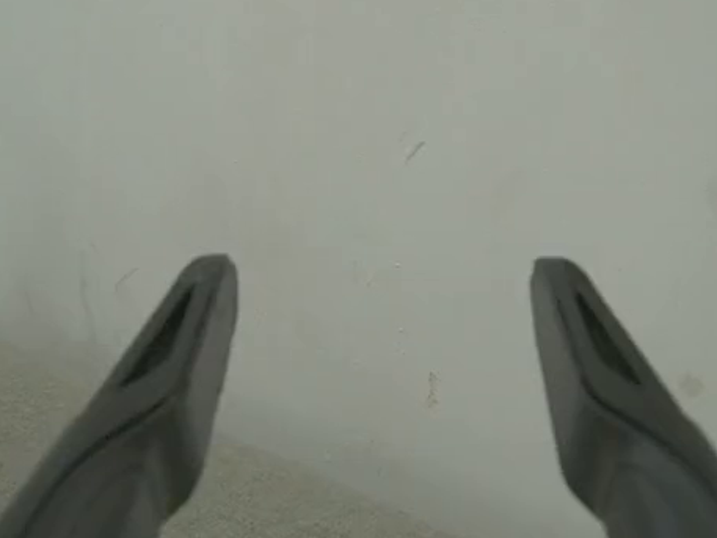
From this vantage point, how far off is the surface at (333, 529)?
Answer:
11.6 in
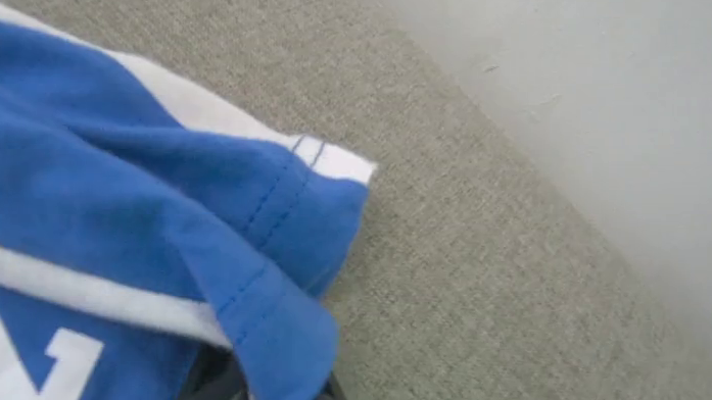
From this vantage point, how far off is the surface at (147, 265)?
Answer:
3.3 in
